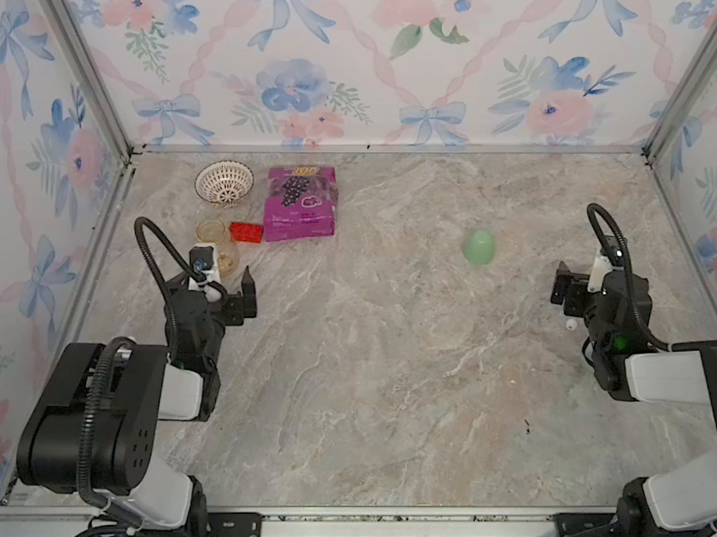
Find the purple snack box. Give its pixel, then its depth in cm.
(301, 202), 105.4 cm
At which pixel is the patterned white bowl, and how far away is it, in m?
(224, 182), 1.154 m
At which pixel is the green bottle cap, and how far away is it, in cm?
(479, 246), 104.4 cm
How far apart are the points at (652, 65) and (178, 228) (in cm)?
100.1
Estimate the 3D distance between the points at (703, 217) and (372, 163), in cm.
67.7
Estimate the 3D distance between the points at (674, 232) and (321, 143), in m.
0.76
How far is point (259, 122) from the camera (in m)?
1.22
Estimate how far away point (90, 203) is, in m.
1.15
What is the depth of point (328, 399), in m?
0.89
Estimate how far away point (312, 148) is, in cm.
127.1
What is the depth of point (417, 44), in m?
1.08
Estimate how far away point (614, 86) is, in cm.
114.7
